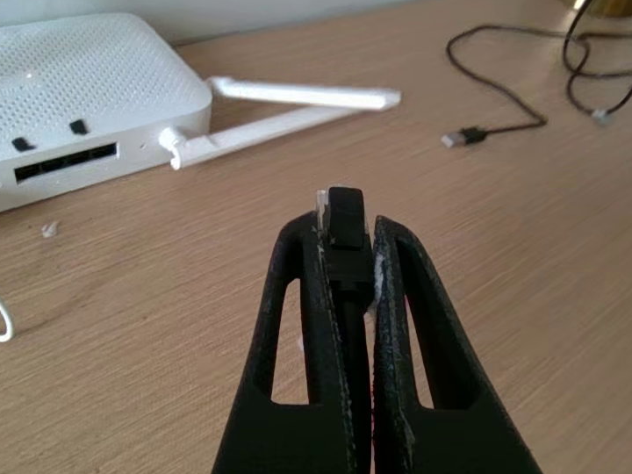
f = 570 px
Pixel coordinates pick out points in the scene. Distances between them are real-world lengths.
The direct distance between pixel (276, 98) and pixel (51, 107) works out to 5 in.
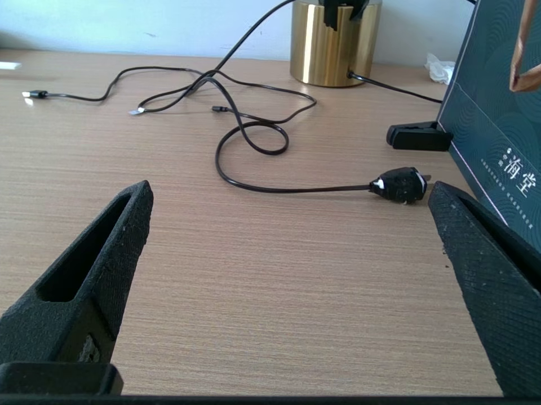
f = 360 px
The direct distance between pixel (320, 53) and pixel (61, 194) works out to 14 in.
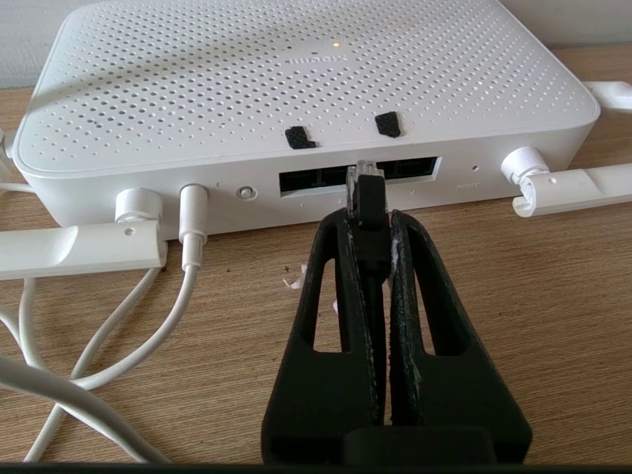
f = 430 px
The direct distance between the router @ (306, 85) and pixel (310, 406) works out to 5 in.
